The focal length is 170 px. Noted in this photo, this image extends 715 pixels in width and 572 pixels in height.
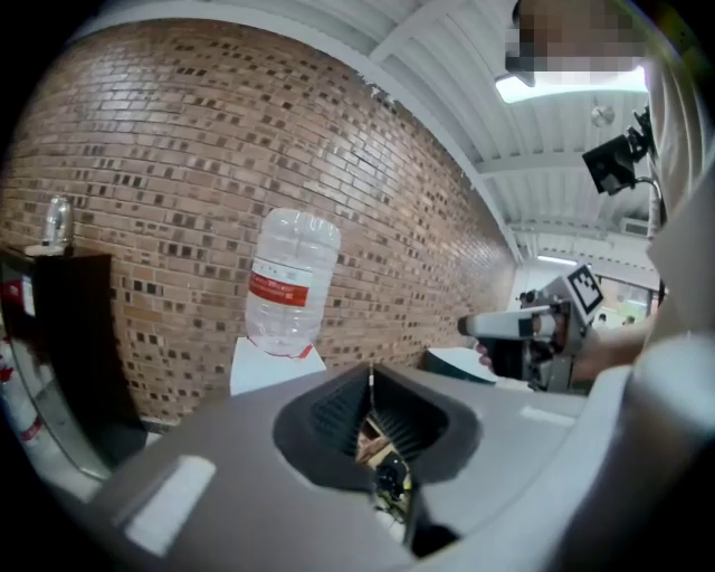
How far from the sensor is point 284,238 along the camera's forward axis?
1.277 feet

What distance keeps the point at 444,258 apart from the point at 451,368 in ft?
3.039

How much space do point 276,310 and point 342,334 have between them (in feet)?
2.060

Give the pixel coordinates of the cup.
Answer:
(56,225)

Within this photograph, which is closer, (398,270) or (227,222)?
(227,222)

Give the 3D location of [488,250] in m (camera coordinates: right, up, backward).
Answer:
(1.778, 0.475, -2.060)

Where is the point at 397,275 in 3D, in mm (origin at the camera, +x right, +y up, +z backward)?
(227, 59, -1129)

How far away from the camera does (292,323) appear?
43.2 cm

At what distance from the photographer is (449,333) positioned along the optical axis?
179.5 cm

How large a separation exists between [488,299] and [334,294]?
274.5 centimetres

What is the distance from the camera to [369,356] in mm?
1141

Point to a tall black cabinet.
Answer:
(62, 336)

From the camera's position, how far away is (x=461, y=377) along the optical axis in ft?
3.497

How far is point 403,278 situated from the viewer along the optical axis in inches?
46.07

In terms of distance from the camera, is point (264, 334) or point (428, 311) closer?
point (264, 334)

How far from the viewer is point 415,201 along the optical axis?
1.086 metres

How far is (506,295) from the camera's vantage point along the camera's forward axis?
338.8 centimetres

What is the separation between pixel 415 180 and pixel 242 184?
1.042 meters

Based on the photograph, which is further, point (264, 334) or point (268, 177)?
point (268, 177)
